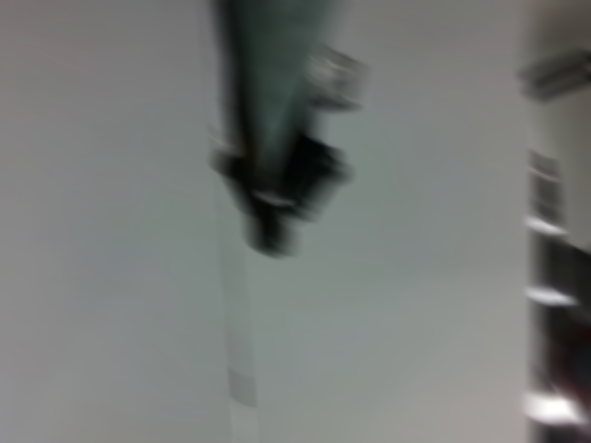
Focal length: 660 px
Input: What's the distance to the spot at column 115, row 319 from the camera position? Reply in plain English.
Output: The camera is separated from the spot at column 115, row 319 by 0.825 meters.
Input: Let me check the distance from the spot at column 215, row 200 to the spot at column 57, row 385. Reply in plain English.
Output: Taking depth into account, the spot at column 215, row 200 and the spot at column 57, row 385 are 0.314 meters apart.
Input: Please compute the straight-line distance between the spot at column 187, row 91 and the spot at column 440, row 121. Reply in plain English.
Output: The spot at column 187, row 91 and the spot at column 440, row 121 are 0.296 meters apart.
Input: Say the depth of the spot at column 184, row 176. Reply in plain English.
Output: The camera sees the spot at column 184, row 176 at a depth of 0.785 meters.
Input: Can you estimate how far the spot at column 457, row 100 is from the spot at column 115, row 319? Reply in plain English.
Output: The real-world distance between the spot at column 115, row 319 and the spot at column 457, row 100 is approximately 0.490 meters.
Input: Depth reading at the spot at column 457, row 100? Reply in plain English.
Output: The camera's distance to the spot at column 457, row 100 comes out to 0.770 meters.
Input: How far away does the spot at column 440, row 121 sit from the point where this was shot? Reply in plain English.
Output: The spot at column 440, row 121 appears at a camera distance of 0.776 meters.
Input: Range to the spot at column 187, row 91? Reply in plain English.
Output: Relative to the camera, the spot at column 187, row 91 sits at a depth of 0.762 meters.
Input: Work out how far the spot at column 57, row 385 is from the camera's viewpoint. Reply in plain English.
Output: The range from the camera to the spot at column 57, row 385 is 0.844 meters.
